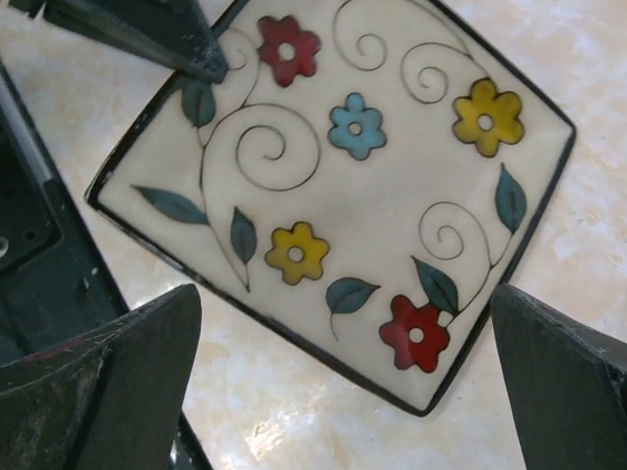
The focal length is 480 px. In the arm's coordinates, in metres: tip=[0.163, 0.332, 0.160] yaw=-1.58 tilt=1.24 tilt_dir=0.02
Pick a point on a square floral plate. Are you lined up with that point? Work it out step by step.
Square floral plate: pixel (334, 181)
Spot straight below the gripper: (368, 349)
Gap right in the image ≈ -0.017 m
Gap up in the image ≈ 0.089 m
Image right, in the arm's axes = (cos(yaw), sin(yaw)) = (cos(-1.58), sin(-1.58)) = (-0.009, -1.000)
Image up, in the arm's axes = (-sin(yaw), cos(yaw)) = (1.000, -0.009)
Move = gap right × image right + gap up × image up = -0.017 × (-0.009, -1.000) + 0.089 × (1.000, -0.009) = (0.089, 0.016) m
Target = tip + move = (0.163, 0.332) + (0.089, 0.016) = (0.252, 0.348) m
Distance to move = √(0.089² + 0.016²) = 0.090 m
Lined up (within 0.02 m)? 0.090 ≥ 0.02, so no
